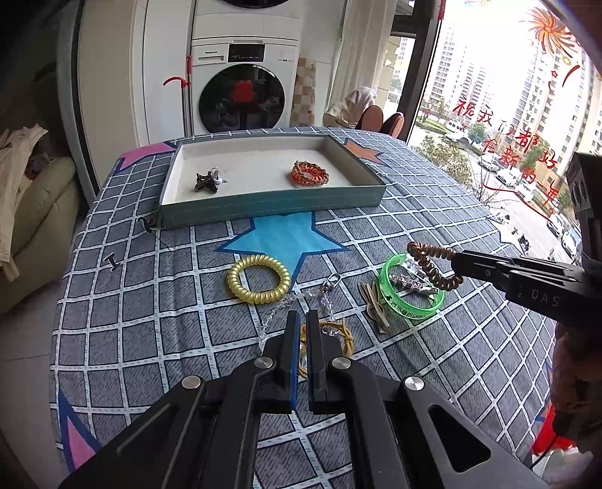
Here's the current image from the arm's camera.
<question>Does the washing machine at (243, 94) fall at a range of less than 2000 millimeters from the camera?</question>
<answer>Yes.</answer>
<question>quick q: the clasp at (333, 282) farther from cam than the teal tray at (271, 209)?</question>
<answer>No.</answer>
<question>Depth of the black clip at (207, 181) from the viewer?</question>
<answer>Depth: 282 millimeters.</answer>
<question>Give an estimate of the distance between the clasp at (333, 282) and the teal tray at (271, 209).</question>
<answer>Just about 114 millimeters.</answer>
<question>Range to the silver star clip at (410, 282)?</question>
<answer>I'd estimate 224 millimeters.</answer>
<question>Which of point (185, 80) and point (444, 262) is at the front, depth-wise?</question>
<answer>It's point (444, 262).</answer>
<question>Say which is more distant from the camera: point (386, 333) or point (462, 89).</question>
<answer>It would be point (462, 89).</answer>
<question>Distance from the washing machine at (243, 94) to the silver star clip at (410, 282)?</question>
<answer>Straight line: 1294 millimeters.</answer>
